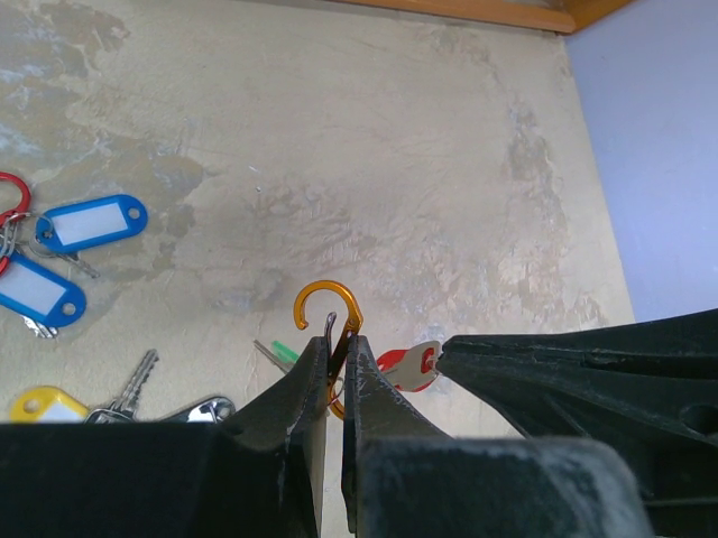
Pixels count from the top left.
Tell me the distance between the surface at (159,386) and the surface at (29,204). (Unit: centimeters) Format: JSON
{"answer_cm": 10.6}
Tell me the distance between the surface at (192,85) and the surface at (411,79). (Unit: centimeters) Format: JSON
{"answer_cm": 18.5}
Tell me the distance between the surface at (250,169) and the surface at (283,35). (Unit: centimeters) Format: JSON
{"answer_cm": 10.2}
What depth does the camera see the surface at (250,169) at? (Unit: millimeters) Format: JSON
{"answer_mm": 269}
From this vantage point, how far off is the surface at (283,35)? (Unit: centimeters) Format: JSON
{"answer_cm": 29.4}
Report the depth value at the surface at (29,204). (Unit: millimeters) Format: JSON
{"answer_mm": 201}
